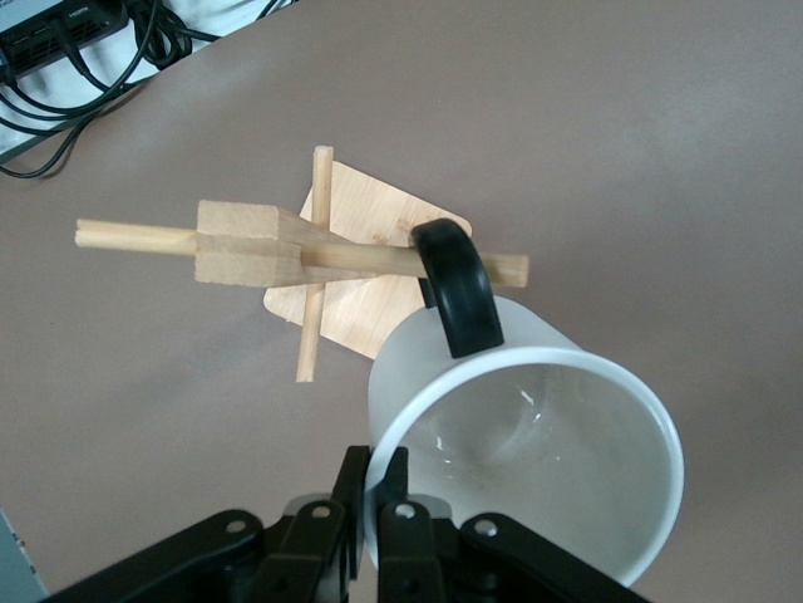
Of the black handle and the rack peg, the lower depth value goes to the black handle.
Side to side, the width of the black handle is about 16 mm.
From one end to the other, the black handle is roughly 43 mm.
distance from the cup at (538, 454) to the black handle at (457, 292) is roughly 112 mm
